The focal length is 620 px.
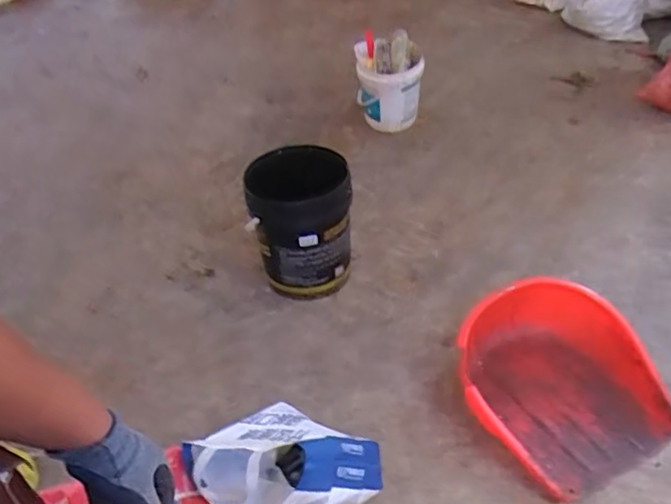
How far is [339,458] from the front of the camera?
1.169 m

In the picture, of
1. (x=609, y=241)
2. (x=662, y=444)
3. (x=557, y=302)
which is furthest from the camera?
(x=609, y=241)

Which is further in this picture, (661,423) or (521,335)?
(521,335)

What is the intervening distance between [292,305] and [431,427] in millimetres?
526

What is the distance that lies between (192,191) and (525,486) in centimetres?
144.4

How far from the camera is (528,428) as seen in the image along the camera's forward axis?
1.415 m

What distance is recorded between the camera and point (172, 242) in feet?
6.617

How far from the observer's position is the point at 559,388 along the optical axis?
1.481m

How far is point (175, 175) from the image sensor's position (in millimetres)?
2303

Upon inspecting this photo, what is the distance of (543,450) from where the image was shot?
1.377 metres

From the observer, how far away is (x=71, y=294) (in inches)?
77.11

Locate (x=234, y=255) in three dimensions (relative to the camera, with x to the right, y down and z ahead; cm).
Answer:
(-31.4, 1.1, 192.4)

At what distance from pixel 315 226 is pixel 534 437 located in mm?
735

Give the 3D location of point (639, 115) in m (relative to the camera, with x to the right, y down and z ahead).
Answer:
(1.132, -0.509, 2.308)

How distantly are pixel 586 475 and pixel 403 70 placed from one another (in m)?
1.452

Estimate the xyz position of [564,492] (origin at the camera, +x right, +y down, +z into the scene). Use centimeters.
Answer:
(48.1, 50.5, 130.3)

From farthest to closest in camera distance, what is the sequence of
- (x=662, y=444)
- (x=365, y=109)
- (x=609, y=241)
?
(x=365, y=109) > (x=609, y=241) > (x=662, y=444)

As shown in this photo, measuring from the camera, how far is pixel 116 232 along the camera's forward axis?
219.7 centimetres

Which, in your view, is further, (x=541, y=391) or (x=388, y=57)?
(x=388, y=57)

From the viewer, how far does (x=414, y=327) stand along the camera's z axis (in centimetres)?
166.7

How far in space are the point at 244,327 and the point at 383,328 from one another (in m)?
0.378

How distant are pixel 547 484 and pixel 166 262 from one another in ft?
4.123

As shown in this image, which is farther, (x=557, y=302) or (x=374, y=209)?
(x=374, y=209)
